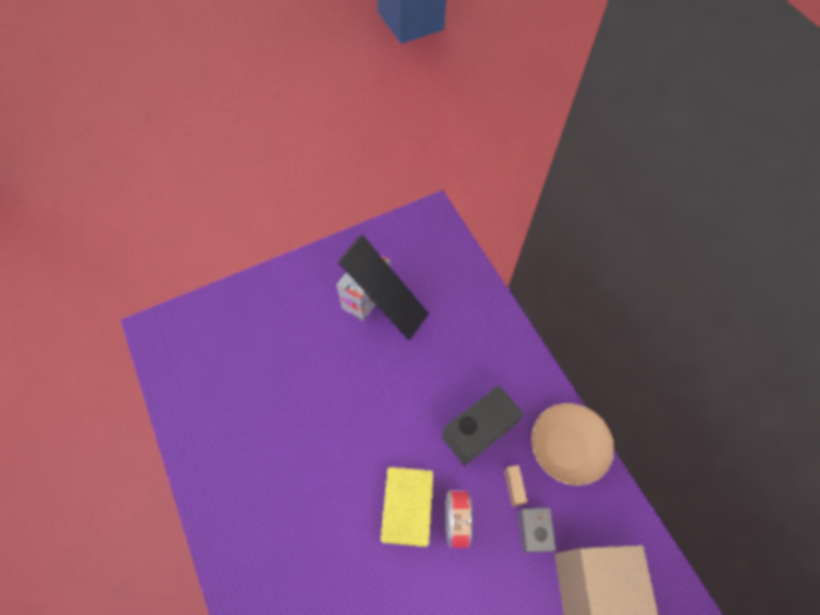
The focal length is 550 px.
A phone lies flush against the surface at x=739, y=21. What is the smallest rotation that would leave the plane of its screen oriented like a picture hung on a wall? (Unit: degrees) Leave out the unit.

0

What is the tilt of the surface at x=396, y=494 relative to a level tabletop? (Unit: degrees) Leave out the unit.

0

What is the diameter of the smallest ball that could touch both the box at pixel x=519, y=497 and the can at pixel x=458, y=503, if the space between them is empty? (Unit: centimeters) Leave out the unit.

7.3

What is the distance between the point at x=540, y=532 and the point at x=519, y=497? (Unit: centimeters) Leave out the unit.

6.4

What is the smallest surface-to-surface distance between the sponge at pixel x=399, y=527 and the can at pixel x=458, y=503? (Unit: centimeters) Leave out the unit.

2.5

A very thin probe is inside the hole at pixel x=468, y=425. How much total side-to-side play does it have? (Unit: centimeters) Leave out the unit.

3.2

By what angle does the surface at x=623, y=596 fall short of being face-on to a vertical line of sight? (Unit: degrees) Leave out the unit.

0

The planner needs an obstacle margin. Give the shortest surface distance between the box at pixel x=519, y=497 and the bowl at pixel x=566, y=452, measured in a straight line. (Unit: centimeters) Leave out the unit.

3.3

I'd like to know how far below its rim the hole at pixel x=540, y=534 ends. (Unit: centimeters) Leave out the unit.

2.1

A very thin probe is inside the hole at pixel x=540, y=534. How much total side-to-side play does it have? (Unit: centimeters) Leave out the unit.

2.2

